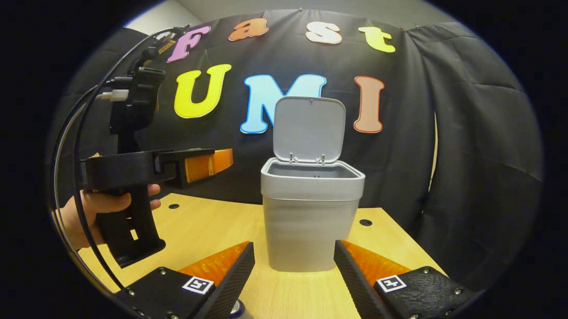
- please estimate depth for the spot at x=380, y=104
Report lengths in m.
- Around 0.623 metres
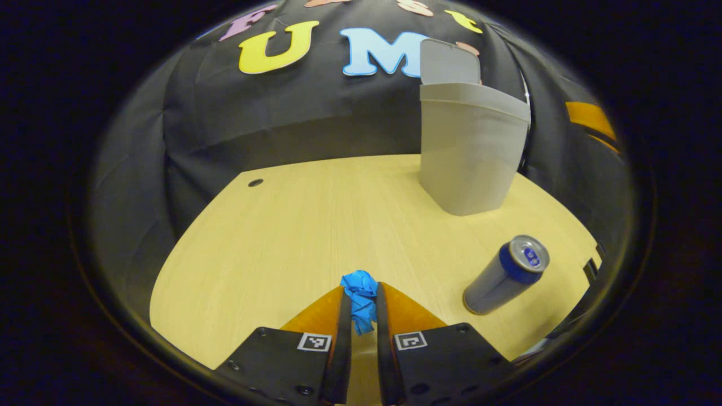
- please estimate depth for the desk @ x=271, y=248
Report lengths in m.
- Around 0.294 metres
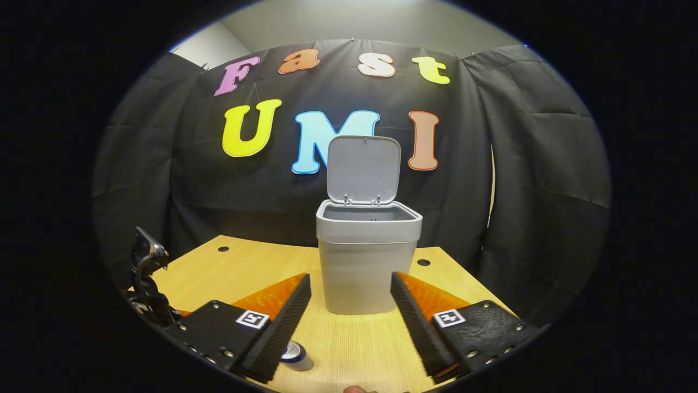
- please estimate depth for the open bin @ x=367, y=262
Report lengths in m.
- Around 0.296 metres
